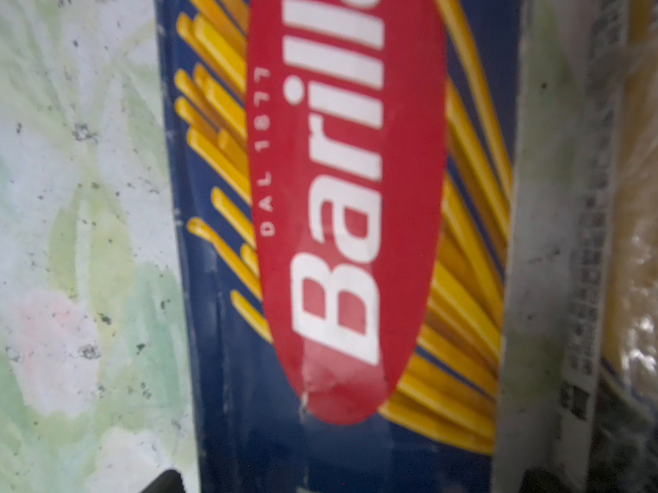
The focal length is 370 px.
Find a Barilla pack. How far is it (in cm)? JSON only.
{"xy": [339, 48], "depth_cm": 5.3}
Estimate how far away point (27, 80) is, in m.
0.10
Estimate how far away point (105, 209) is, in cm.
10.6
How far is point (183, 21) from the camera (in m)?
0.07
